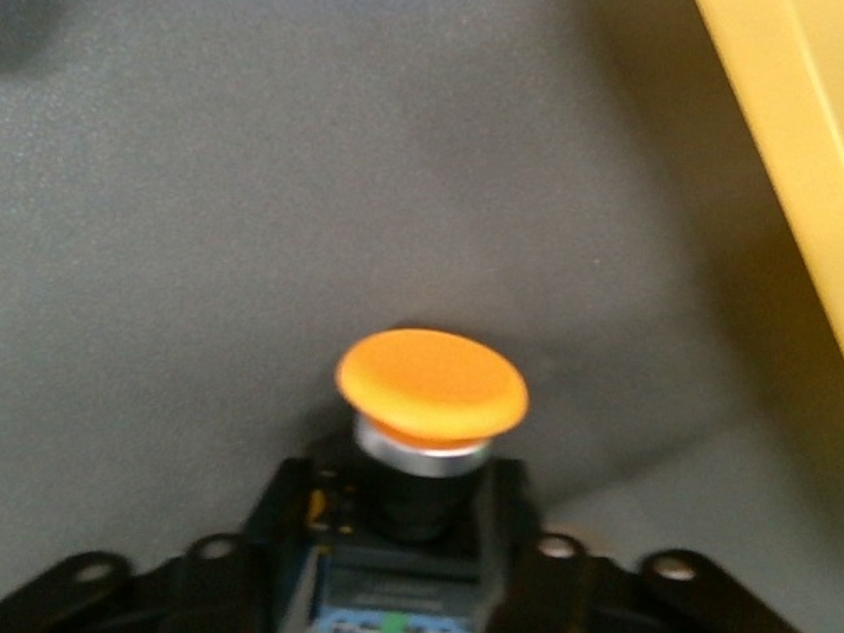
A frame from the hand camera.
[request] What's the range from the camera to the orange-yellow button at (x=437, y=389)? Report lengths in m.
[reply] 0.130 m.
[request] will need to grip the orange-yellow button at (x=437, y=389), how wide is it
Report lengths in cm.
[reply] 3.8 cm.
